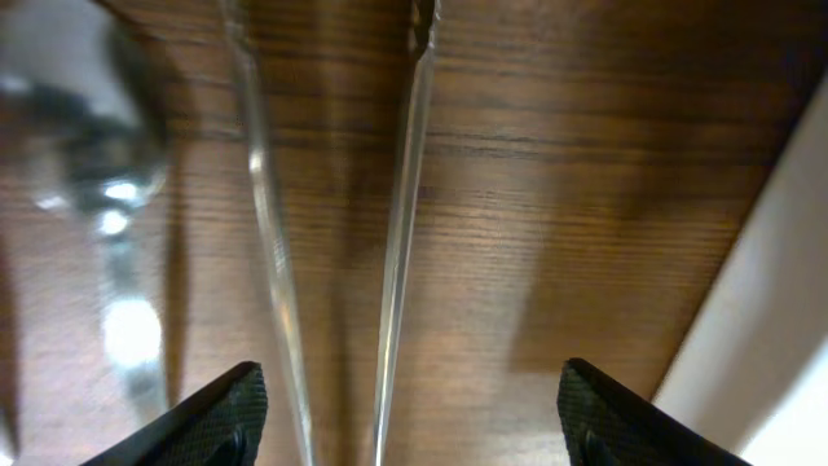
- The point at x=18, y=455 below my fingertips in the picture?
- yes
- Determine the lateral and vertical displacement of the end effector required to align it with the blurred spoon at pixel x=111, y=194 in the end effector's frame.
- left: 7.3 centimetres; up: 3.6 centimetres
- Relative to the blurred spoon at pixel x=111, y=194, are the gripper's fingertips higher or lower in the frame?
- lower
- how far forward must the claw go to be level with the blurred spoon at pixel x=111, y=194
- 2.4 centimetres
